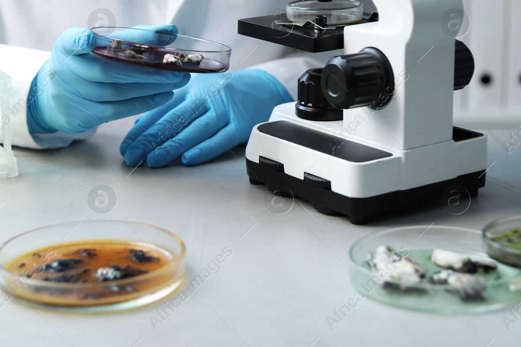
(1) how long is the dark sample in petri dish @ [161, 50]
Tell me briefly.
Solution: Around 8.6 centimetres long.
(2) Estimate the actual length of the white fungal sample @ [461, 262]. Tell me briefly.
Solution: Roughly 3.4 centimetres.
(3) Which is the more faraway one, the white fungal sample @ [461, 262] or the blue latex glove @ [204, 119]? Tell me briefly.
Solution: Looks like the blue latex glove.
